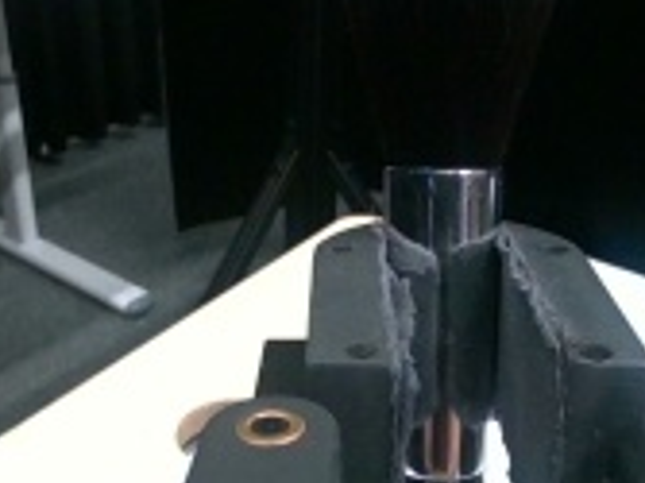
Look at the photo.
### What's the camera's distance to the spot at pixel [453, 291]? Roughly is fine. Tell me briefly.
Its depth is about 10 centimeters.

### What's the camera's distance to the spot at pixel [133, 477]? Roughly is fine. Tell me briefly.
Its depth is about 39 centimeters.

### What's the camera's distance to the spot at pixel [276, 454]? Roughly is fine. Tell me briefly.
Its depth is about 7 centimeters.

